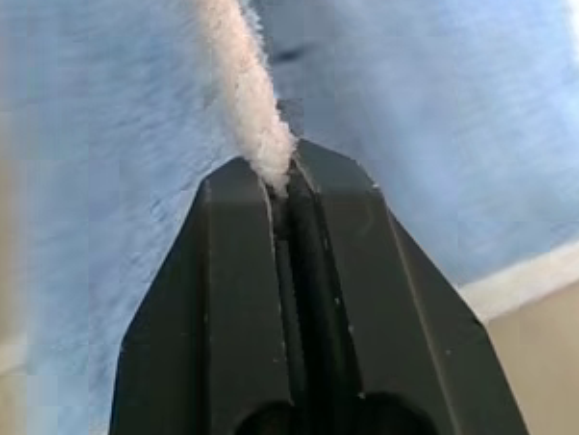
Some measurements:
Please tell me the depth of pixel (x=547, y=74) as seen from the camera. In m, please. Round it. 0.18 m
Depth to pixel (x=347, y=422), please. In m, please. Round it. 0.06 m
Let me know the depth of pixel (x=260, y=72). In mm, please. 96 mm
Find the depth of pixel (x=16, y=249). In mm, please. 147 mm
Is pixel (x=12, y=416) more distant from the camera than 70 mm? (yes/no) yes
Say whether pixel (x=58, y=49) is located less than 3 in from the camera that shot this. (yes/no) no
